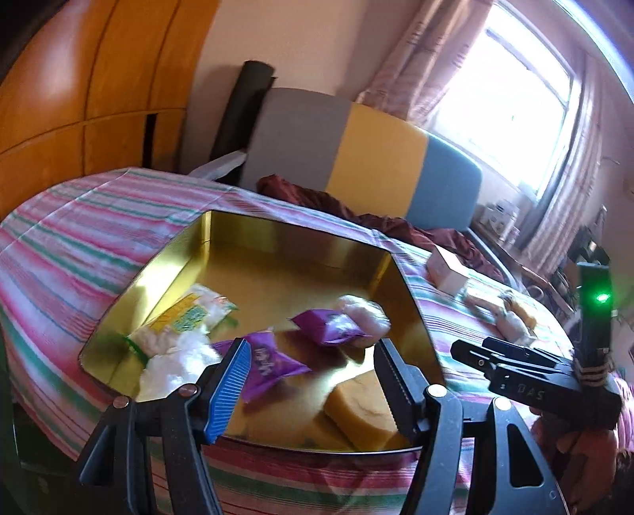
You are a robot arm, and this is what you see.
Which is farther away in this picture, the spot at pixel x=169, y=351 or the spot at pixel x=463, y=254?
The spot at pixel x=463, y=254.
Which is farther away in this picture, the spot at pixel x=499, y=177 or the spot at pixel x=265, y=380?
The spot at pixel x=499, y=177.
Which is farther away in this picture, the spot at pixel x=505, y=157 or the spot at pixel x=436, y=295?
The spot at pixel x=505, y=157.
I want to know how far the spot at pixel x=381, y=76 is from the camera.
Roughly 85.8cm from the viewpoint.
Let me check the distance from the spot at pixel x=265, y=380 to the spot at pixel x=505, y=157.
Around 190.9cm, point to point.
